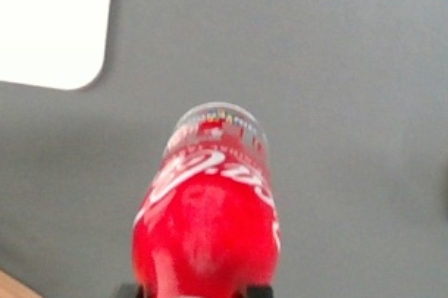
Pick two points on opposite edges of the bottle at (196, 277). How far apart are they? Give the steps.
Real size ≈ 4.0 cm
Edges: (136, 276), (271, 280)
Apparent size = √((271 − 136)² + (280 − 276)²) = 135 px
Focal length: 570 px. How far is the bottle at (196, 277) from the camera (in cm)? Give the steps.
Depth = focal length × real size / apparent size = 570 × 4.0 / 135 = 16.9 cm
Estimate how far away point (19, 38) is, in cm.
52.1
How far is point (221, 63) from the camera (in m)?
0.533
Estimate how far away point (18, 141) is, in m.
0.542
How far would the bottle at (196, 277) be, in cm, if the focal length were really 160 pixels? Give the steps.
Depth = focal length × real size / apparent size = 160 × 4.0 / 135 = 4.7 cm
